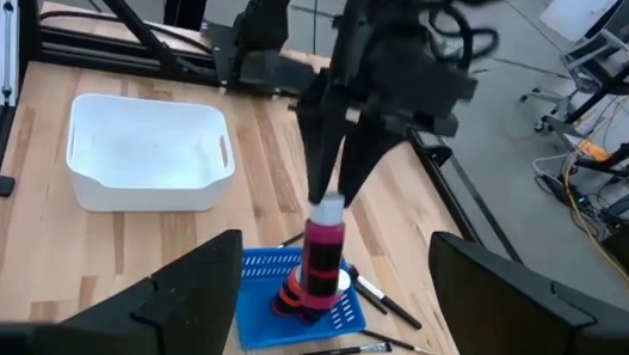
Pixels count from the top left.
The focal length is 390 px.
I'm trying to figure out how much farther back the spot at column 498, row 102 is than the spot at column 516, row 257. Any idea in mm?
approx. 1381 mm
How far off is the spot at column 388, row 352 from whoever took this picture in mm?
approx. 519 mm
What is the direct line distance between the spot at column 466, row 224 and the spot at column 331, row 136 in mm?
approx. 542 mm
